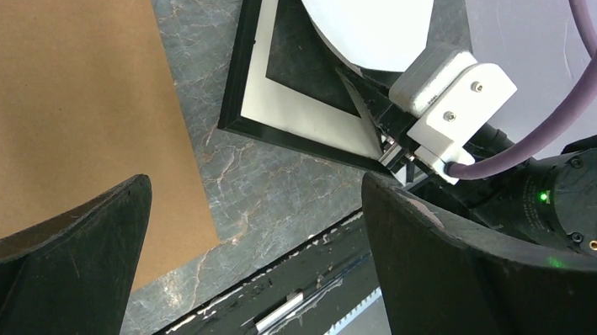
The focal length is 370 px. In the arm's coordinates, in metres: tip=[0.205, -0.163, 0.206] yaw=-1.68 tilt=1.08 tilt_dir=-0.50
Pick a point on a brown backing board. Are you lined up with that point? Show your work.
Brown backing board: pixel (39, 112)
Spot straight below the gripper: (122, 171)
Gap right in the picture ≈ -0.063 m
Gap up in the picture ≈ 0.046 m
Picture right, in the arm's axes = (cos(yaw), sin(yaw)) = (cos(-1.68), sin(-1.68)) = (-0.109, -0.994)
Picture up, in the arm's axes = (-sin(yaw), cos(yaw)) = (0.994, -0.109)
Move = gap right · picture right + gap up · picture up = -0.063 · (-0.109, -0.994) + 0.046 · (0.994, -0.109) = (0.053, 0.058) m
Target = tip + move = (0.205, -0.163) + (0.053, 0.058) = (0.258, -0.105) m
Length of the move = √(0.053² + 0.058²) = 0.079 m
Lined up (within 0.02 m)? 0.079 ≥ 0.02, so no
